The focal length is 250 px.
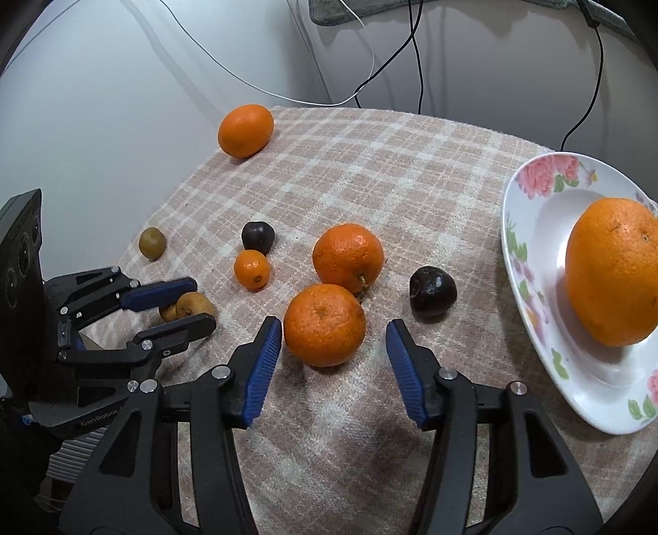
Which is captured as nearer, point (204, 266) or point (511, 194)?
point (511, 194)

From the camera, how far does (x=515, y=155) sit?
0.534 ft

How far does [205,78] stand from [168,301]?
0.34 metres

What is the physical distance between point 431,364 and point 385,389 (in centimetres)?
3.6

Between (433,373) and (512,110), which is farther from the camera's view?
(512,110)

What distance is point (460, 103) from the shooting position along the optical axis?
1.024 feet

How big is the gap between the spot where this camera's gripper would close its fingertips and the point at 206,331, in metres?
0.08

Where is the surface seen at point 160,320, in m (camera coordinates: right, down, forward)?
(-0.143, 0.050, 0.171)

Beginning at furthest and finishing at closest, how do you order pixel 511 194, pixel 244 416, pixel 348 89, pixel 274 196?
pixel 348 89 > pixel 274 196 > pixel 511 194 > pixel 244 416

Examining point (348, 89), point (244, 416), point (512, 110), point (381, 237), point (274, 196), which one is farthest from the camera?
point (348, 89)

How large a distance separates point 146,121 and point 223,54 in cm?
16.0

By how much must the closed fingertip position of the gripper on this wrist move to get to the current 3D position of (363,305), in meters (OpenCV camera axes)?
(0.016, -0.012, 0.007)

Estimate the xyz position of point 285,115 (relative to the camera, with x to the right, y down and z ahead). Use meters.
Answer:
(-0.069, -0.215, 0.329)

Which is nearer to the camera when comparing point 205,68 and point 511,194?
point 511,194

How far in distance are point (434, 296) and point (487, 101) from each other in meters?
0.36

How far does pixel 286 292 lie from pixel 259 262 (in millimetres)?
25

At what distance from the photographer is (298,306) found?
11.1 cm

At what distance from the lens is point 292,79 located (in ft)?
1.28

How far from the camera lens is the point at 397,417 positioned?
0.316 ft

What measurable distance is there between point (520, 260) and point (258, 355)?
0.12 m

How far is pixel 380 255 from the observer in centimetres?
12.5

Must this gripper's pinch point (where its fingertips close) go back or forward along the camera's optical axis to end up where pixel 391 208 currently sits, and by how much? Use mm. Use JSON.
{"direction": "forward", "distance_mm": 39}

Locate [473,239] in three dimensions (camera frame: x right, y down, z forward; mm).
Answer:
(86, -13, 136)

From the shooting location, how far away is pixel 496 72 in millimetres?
225

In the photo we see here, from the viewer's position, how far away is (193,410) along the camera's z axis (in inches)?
2.16

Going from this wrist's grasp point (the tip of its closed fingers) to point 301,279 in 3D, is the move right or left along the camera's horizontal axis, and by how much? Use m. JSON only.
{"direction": "left", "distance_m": 0.020}

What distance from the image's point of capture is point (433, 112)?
362mm
